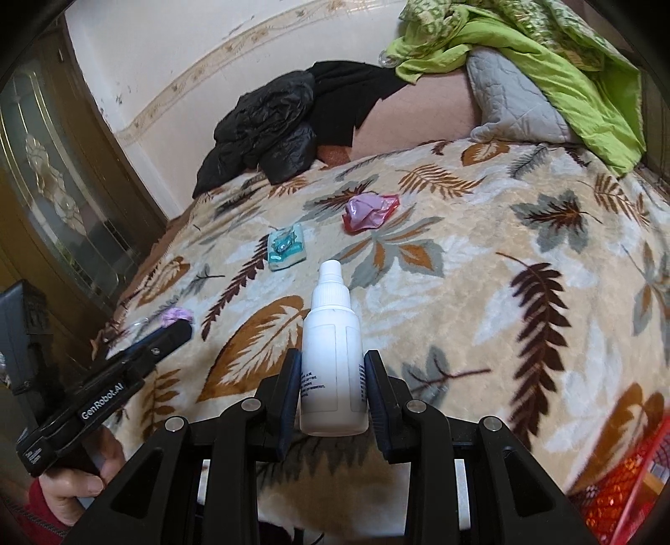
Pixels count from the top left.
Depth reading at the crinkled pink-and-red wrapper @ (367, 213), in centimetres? 32.4 cm.
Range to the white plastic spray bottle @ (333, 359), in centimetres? 10.4 cm.
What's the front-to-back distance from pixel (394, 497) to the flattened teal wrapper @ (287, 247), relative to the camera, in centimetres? 22.5 cm.
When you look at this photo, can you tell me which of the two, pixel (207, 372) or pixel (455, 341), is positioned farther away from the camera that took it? Pixel (207, 372).
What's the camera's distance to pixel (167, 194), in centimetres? 106.2 cm.
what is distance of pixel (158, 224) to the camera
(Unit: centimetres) 103.0 cm.
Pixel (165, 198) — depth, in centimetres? 105.3 cm.
